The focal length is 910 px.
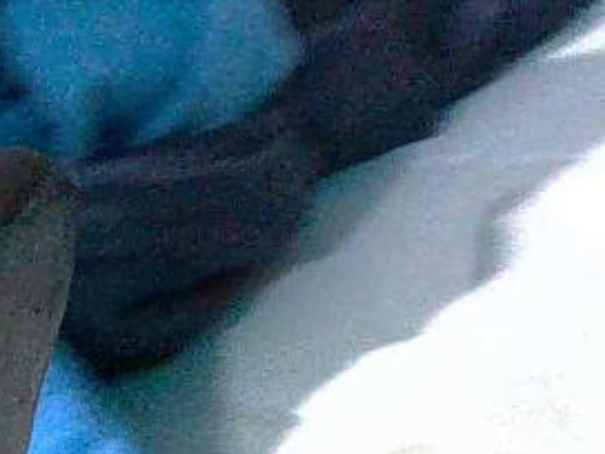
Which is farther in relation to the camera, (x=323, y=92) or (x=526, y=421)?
(x=323, y=92)

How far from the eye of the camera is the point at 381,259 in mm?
259

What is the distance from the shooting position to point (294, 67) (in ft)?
1.045

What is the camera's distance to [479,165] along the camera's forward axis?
282 millimetres

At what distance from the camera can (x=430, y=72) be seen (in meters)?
0.330

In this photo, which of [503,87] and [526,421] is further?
[503,87]

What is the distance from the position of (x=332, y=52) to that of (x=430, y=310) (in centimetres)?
12.9

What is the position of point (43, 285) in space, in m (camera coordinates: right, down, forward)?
(-0.027, 0.006, 0.094)

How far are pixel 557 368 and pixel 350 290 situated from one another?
69 millimetres

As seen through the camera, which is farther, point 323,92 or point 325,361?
point 323,92

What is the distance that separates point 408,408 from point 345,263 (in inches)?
2.60

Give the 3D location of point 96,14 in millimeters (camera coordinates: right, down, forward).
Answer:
(-59, -61, 257)

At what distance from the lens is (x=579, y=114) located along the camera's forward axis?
28.6cm

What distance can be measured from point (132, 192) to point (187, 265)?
1.10 inches

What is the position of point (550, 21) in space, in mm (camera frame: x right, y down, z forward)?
(98, -81, 351)

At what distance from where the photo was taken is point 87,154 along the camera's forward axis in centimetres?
26.4

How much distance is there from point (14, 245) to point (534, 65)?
275 millimetres

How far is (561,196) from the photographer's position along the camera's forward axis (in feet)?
0.824

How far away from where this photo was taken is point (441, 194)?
0.276 m

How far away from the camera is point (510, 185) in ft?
0.872
